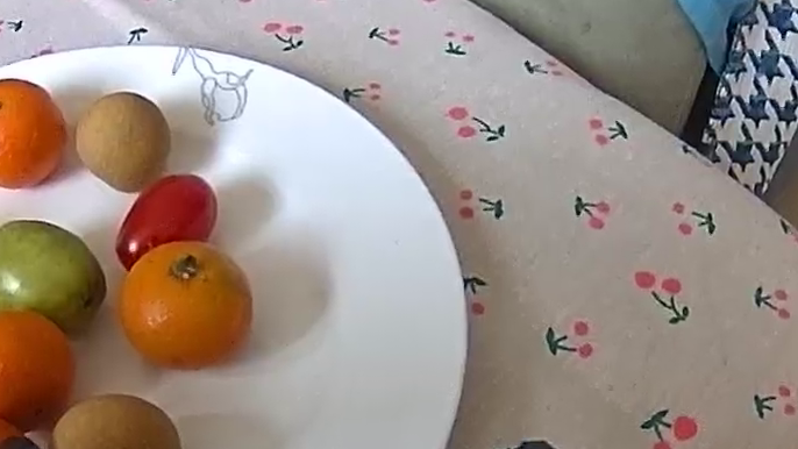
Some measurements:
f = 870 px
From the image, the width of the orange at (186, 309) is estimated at 3 centimeters.
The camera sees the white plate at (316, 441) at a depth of 19 centimeters.
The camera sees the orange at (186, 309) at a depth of 19 centimeters.
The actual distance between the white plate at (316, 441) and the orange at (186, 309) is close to 4 centimeters.
